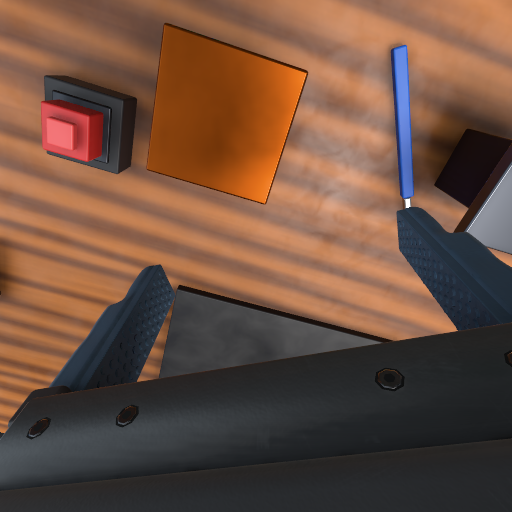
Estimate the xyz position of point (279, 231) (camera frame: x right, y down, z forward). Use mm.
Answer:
(28, -29, 375)

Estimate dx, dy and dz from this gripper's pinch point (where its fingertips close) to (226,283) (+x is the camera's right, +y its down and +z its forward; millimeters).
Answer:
(-48, 35, 262)

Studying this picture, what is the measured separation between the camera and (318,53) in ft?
0.947

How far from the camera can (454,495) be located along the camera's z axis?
3.9cm

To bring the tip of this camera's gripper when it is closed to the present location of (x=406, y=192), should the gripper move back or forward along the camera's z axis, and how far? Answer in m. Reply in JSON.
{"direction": "forward", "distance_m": 0.183}

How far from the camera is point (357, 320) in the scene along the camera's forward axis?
1.422ft

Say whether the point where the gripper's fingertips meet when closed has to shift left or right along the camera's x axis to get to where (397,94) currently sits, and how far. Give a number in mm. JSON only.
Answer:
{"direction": "right", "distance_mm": 120}

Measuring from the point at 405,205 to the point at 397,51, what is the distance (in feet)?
0.475

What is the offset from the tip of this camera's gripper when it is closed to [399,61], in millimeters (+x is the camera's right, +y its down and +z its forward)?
(116, -171, 128)

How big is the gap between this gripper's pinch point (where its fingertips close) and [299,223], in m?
0.224

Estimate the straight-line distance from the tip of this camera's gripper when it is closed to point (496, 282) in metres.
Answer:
0.087

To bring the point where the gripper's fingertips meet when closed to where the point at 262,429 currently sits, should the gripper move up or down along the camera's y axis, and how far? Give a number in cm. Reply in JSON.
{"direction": "down", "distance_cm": 2.9}

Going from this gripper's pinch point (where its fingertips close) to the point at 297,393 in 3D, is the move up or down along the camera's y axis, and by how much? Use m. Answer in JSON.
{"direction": "down", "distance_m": 0.024}

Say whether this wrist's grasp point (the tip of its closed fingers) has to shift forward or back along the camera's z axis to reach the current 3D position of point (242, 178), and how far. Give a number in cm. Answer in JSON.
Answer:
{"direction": "forward", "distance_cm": 9.0}

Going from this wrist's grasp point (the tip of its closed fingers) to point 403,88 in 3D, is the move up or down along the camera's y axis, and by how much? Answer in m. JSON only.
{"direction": "up", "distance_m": 0.152}

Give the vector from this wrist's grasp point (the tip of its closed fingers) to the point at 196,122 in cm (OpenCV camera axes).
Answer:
(-5.1, -9.4, 7.3)

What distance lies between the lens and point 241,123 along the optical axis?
0.224 meters

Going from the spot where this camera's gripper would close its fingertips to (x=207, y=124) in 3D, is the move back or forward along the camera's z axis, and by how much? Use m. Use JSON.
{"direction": "forward", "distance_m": 0.073}
